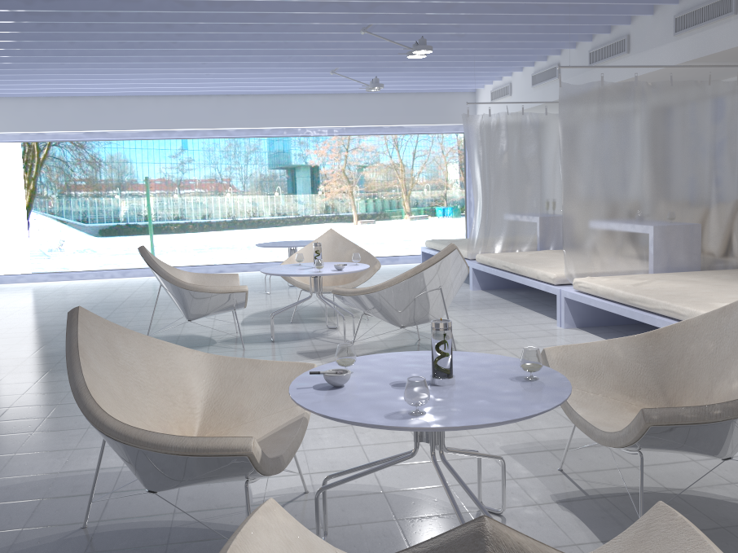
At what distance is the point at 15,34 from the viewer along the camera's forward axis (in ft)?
19.8

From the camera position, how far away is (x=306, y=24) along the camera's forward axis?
6.11 metres

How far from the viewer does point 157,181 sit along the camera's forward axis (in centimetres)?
1146

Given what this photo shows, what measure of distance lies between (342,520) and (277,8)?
412 cm

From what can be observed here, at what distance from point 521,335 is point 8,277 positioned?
742cm

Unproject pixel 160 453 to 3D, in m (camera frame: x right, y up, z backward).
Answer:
(-0.55, -0.47, -1.91)

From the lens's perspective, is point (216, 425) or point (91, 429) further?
point (91, 429)

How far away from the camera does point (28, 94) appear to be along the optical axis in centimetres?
933

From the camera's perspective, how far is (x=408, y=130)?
10.4m

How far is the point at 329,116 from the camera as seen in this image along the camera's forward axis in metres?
10.1

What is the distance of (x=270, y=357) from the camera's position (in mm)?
4897

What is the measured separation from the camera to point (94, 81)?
27.8ft

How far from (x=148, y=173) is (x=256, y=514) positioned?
10.7 meters

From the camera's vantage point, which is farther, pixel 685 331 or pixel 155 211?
pixel 155 211

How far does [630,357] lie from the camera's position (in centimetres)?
283

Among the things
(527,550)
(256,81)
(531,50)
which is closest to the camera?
(527,550)

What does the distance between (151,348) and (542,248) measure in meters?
5.94

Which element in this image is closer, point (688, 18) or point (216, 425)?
point (216, 425)

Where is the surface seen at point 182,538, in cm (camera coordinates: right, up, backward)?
(-61, -85, -236)

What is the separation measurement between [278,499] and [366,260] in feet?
13.1

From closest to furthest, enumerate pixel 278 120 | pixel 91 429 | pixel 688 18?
1. pixel 91 429
2. pixel 688 18
3. pixel 278 120

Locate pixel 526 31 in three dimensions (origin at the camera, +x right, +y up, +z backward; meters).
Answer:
(1.41, 2.20, -6.45)

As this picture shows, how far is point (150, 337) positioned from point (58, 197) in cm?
965
